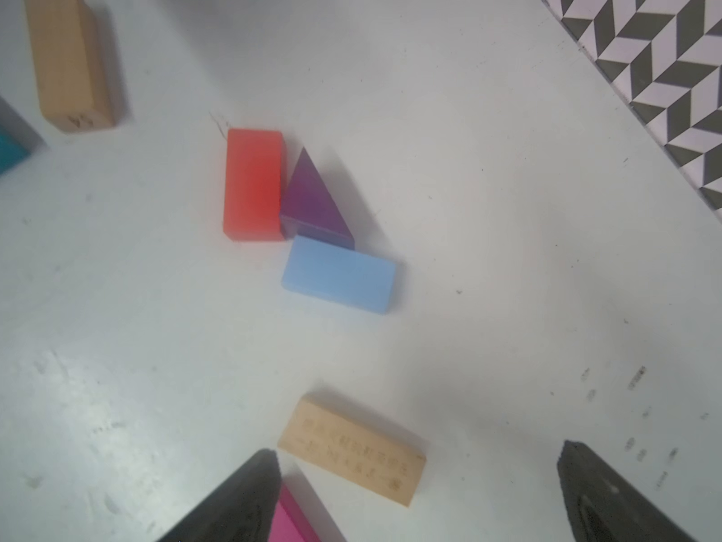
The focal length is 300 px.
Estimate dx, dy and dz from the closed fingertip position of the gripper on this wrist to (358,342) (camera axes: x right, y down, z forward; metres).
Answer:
(-0.013, -0.013, 0.088)

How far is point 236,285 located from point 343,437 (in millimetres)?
97

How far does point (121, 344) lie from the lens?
16.6cm

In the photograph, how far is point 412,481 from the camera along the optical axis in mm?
158

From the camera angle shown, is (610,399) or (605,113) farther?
(605,113)

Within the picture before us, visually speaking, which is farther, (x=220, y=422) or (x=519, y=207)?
(x=519, y=207)

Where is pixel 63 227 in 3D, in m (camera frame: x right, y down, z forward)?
(-0.157, -0.021, 0.173)

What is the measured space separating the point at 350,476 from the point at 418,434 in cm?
4.5

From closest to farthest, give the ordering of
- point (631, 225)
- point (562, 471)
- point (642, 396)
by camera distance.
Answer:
point (562, 471) → point (642, 396) → point (631, 225)

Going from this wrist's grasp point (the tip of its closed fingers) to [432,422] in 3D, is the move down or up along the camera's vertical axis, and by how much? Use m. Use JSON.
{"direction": "down", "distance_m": 0.030}

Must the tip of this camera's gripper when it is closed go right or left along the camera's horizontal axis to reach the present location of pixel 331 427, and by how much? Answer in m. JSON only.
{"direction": "left", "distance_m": 0.026}

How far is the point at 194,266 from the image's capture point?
17.8 cm

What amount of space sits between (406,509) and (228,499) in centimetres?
12.8

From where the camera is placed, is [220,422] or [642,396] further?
[642,396]

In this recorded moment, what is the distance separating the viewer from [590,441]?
183 mm

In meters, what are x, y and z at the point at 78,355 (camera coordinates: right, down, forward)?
(-0.141, 0.039, 0.162)

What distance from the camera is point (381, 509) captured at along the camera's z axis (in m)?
0.16

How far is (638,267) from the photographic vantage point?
22.0 centimetres

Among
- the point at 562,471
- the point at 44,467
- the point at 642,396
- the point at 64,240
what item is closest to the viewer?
the point at 562,471

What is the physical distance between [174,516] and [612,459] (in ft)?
0.83

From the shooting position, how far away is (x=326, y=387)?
17.2 cm

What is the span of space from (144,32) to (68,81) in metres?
0.05

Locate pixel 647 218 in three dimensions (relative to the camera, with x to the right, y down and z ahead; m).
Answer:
(0.236, -0.040, 0.233)

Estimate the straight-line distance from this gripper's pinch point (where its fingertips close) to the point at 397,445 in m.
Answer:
0.08

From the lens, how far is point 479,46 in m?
0.25

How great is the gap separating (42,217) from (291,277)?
13.5cm

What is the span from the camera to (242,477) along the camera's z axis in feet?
0.26
